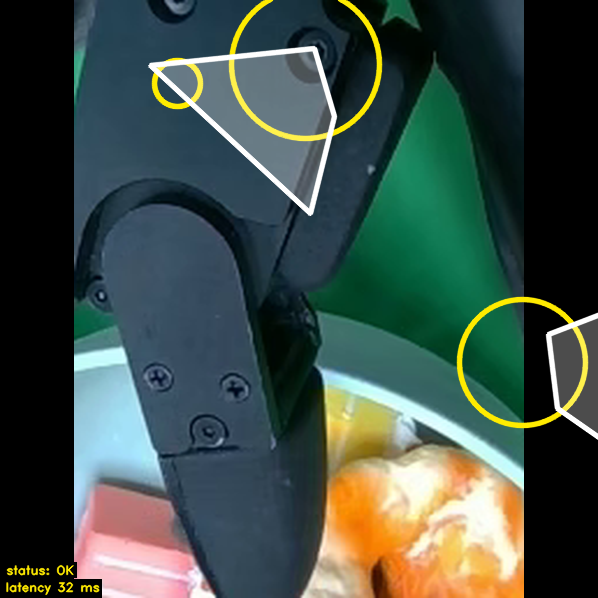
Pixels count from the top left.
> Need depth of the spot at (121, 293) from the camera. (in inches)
4.5
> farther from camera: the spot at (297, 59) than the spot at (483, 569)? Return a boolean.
false
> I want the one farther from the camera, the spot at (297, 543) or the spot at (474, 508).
spot at (474, 508)
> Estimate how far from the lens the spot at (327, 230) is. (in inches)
4.6
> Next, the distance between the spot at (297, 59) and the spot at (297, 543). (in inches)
2.7
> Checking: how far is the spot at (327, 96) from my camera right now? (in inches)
4.0
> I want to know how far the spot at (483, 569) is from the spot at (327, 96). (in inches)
5.5
